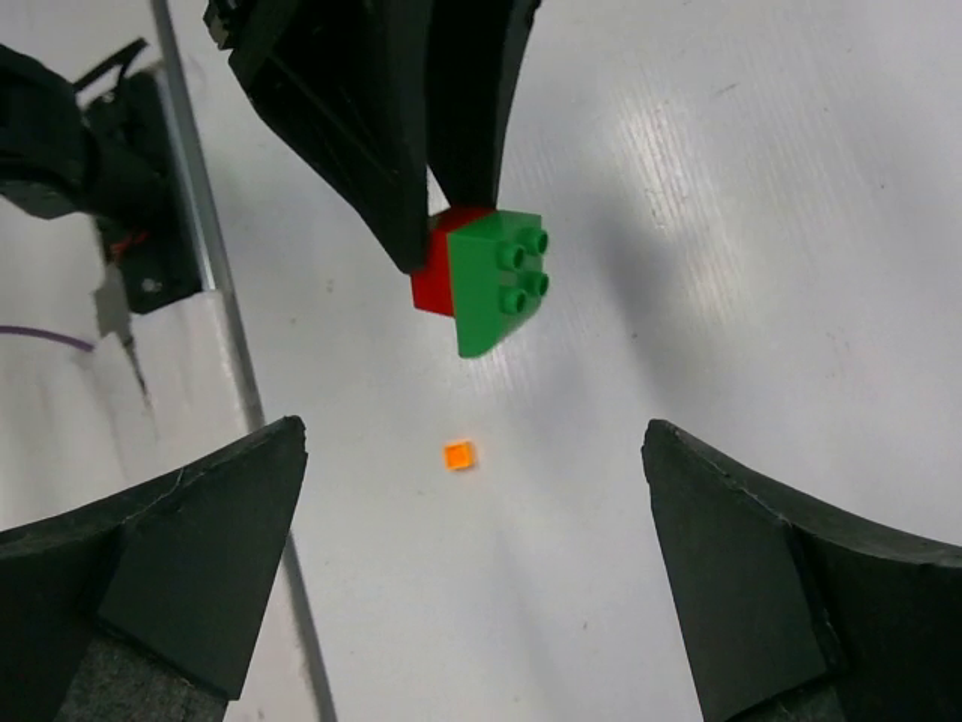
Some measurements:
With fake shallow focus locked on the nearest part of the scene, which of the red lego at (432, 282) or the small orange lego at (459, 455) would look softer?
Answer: the small orange lego
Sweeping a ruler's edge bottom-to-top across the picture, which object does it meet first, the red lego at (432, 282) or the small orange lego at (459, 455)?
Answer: the small orange lego
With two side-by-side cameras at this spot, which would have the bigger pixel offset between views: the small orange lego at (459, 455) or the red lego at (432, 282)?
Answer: the red lego
